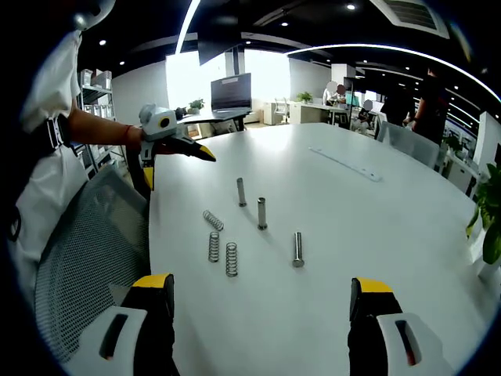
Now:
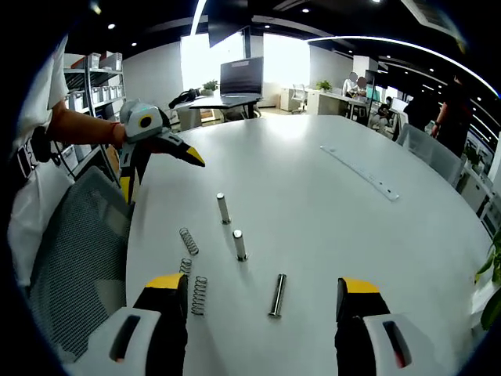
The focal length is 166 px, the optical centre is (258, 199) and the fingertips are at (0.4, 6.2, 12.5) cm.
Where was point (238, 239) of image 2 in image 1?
[261, 205]
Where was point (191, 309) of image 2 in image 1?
[225, 271]
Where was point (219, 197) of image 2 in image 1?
[238, 180]
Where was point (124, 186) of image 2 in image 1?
[149, 175]
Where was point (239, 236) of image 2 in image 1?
[261, 202]
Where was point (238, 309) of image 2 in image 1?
[267, 264]
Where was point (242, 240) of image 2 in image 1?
[264, 207]
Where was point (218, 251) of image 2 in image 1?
[240, 225]
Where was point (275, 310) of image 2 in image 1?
[297, 257]
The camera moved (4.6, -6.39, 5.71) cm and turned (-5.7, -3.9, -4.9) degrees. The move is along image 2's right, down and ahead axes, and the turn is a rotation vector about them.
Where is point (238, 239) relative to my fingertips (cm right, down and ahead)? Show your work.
Match in image 1: (261, 205)
Lens distortion: small
With the camera's turn undone = (261, 205) rotated by (5.7, 3.9, 4.9) degrees = (273, 189)
Disparity in y = 189 - 239 = -50 px
Pixels from centre = 189 - 199 = -10 px
Depth = (focal length * move down - pixels from centre * move ahead) / disparity = (166 * (-6.39) - (-10) * 5.71) / (-50) = (-1060.74 - (-57.1)) / (-50) = -1003.64 / (-50) = 20.1 cm
Right of the camera = (x - centre x) * depth / focal length = (238 - 258) * 20.1 / 166 = -2.4 cm
Down from the camera = (y - centre y) * depth / focal length = (239 - 199) * 20.1 / 166 = 4.8 cm
From the fingertips = (right, down, depth) - fingertips = (-2.4, 4.8, 20.1) - (0.4, 6.2, 12.5) = (-2.8, -1.4, 7.6) cm
If I closed now, would that point be between the fingertips? no
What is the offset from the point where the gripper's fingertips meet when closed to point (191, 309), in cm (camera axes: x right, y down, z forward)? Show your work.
Match in image 1: (225, 271)
Lens distortion: too large to triangulate
Estimated depth ~ 16.6 cm
Right of the camera ~ -8.6 cm
Down from the camera ~ 14.2 cm
From the fingertips = (right, down, depth) - fingertips = (-8.6, 14.2, 16.6) - (0.4, 6.2, 12.5) = (-9.0, 8.0, 4.1) cm
If I closed now, would that point be between the fingertips? no
